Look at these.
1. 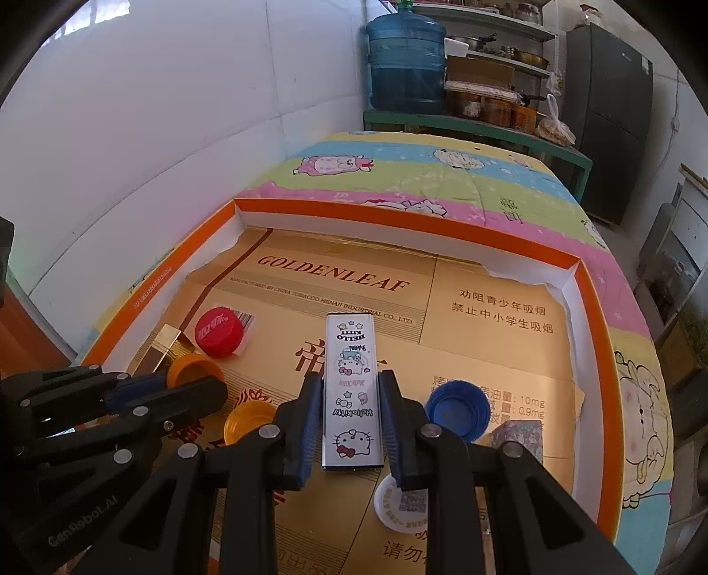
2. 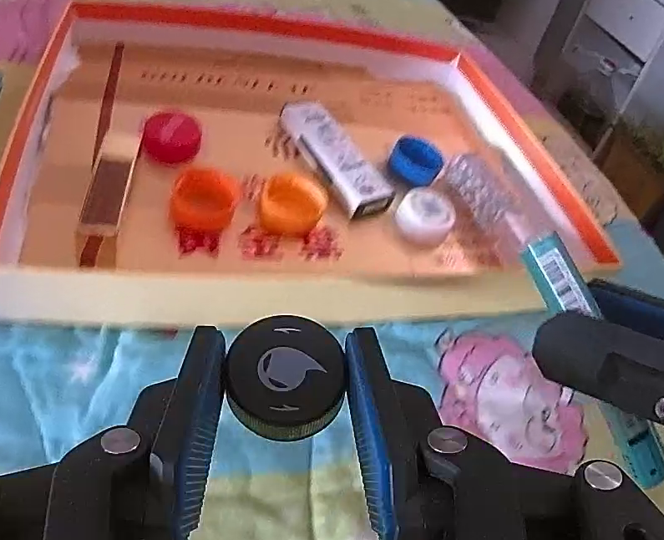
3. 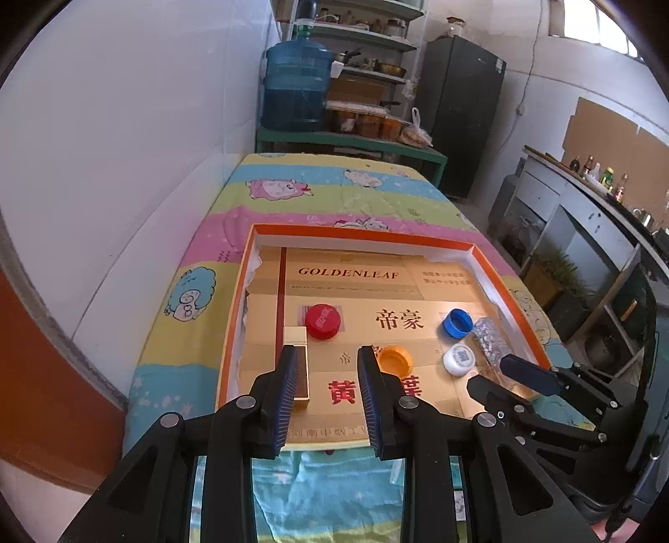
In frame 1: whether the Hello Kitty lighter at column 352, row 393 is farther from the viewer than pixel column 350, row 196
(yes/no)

No

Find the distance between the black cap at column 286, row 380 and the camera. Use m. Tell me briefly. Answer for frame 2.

Somewhere near 0.116 meters.

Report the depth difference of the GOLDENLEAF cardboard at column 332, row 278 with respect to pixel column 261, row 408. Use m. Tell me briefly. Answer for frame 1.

Estimated 0.069 meters.

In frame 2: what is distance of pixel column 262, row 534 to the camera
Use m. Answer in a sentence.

Pixel column 262, row 534 sits about 0.152 meters away.

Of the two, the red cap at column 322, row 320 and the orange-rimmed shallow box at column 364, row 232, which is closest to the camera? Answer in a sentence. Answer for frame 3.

The red cap is nearer.

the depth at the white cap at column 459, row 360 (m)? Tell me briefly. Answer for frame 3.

0.201 meters, roughly.

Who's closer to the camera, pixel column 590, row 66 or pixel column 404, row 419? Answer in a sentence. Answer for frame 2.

Pixel column 404, row 419 is in front.

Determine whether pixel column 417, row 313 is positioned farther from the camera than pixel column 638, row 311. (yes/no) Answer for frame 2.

Yes

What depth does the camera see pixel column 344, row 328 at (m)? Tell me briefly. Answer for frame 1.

0.136 meters from the camera.

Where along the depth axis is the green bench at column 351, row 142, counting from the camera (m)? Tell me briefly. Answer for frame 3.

Depth: 0.900 meters.

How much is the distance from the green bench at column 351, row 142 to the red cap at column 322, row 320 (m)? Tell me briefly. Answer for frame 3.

Just about 0.914 meters.

